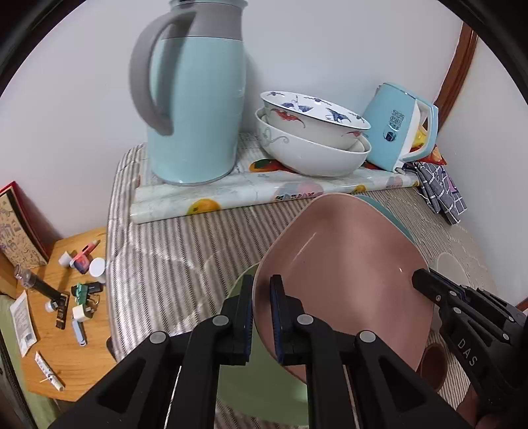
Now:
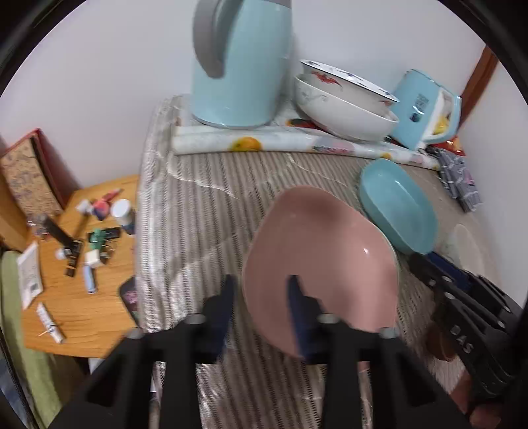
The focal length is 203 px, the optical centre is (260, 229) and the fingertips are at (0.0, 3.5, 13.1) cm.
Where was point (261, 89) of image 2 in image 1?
[215, 140]
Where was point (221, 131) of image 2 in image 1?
[179, 192]
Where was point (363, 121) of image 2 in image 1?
[330, 159]
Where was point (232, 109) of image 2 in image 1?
[189, 164]
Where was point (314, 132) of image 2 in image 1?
[279, 177]
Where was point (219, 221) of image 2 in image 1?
[181, 297]
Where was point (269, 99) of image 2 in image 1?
[228, 146]
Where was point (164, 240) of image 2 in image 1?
[133, 317]
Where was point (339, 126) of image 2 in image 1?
[306, 166]
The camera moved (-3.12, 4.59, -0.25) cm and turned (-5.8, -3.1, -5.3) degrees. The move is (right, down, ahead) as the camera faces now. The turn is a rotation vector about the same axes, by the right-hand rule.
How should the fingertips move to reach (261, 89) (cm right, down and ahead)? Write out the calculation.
Match in image 1: (215, 140)
Lens distortion: too large to triangulate
Depth ≈ 21.1 cm
Right of the camera ≈ 0.1 cm
Down from the camera ≈ -17.4 cm
From the fingertips = (right, down, depth) - fingertips = (0.1, -17.4, 21.1) - (0.0, 3.5, 13.1) = (0.1, -20.9, 8.0) cm
Between the fingers? no
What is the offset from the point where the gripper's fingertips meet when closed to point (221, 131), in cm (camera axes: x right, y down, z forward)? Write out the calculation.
Match in image 1: (179, 192)
Lens distortion: too large to triangulate
Depth ≈ 22.6 cm
Right of the camera ≈ -4.8 cm
Down from the camera ≈ -12.0 cm
From the fingertips = (right, down, depth) - fingertips = (-4.8, -12.0, 22.6) - (0.0, 3.5, 13.1) = (-4.8, -15.5, 9.5) cm
Between the fingers? no
